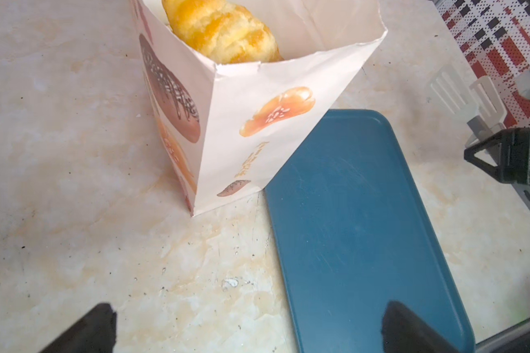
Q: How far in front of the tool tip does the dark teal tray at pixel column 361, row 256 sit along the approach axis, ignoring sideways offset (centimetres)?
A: That'd be 23.5 centimetres.
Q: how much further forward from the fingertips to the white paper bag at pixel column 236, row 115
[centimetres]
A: That'd be 10.1 centimetres.
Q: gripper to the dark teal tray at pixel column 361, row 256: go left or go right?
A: From what I can see, right.
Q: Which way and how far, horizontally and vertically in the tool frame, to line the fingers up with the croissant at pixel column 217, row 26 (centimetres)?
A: It's 2.0 centimetres left and 8.0 centimetres up.
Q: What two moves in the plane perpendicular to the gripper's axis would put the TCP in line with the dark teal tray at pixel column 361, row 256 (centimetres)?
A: Go 16.5 centimetres right and 20.3 centimetres down.
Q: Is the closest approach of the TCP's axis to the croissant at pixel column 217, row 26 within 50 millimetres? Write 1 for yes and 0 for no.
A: 0
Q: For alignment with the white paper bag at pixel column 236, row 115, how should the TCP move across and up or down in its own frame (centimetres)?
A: Go 0.6 centimetres left and 3.6 centimetres up.
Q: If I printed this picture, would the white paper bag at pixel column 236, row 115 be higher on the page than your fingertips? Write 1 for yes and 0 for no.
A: 1.
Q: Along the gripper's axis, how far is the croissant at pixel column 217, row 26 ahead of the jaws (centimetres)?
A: Roughly 15.4 centimetres.
